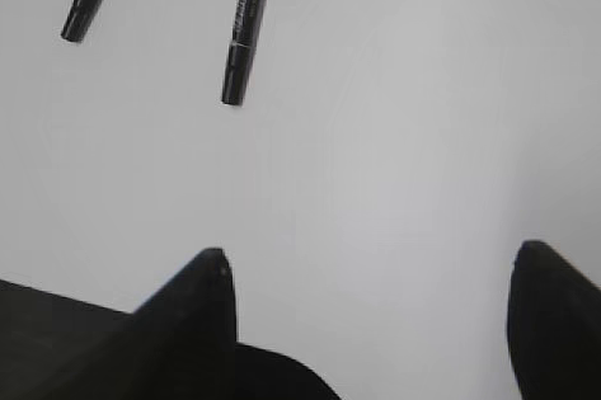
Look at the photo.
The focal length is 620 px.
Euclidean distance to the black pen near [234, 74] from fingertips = 18.7 centimeters
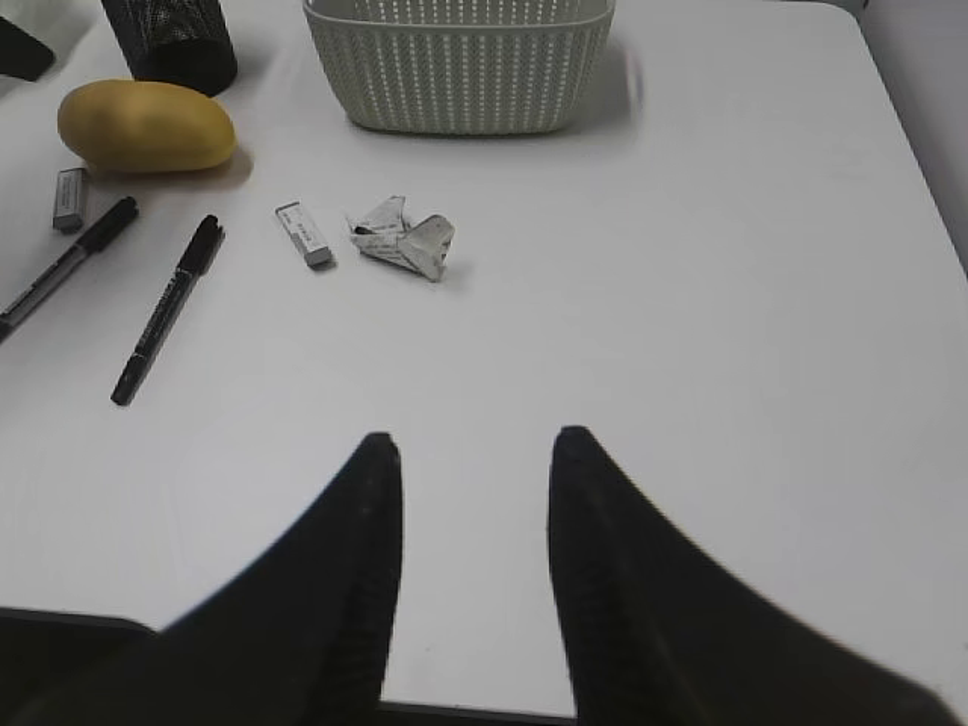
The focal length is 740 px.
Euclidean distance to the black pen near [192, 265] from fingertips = 37.7 centimeters
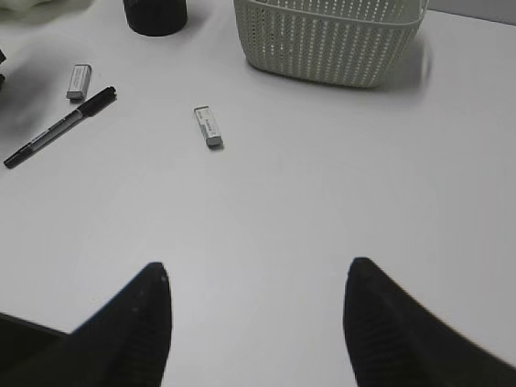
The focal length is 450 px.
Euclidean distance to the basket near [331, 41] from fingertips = 40.4 centimeters
